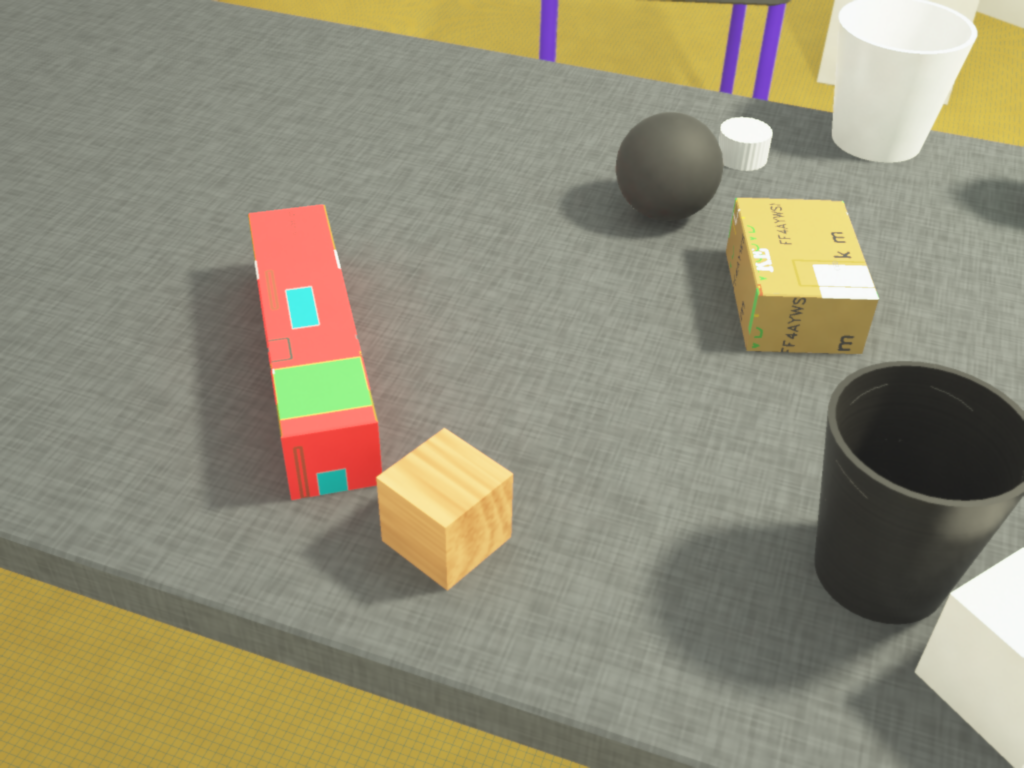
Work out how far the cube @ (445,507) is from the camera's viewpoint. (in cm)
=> Around 46.7 cm.
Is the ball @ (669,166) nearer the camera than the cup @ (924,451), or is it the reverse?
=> The cup.
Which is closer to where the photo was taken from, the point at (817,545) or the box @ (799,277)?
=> The point at (817,545).
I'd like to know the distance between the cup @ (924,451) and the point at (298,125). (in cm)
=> Around 49.8 cm.
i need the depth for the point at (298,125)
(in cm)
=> Around 79.0 cm.
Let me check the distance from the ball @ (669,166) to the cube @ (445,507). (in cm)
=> Around 29.2 cm.
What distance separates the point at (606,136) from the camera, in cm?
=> Around 78.7 cm.
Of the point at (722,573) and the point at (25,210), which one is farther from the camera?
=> The point at (25,210).
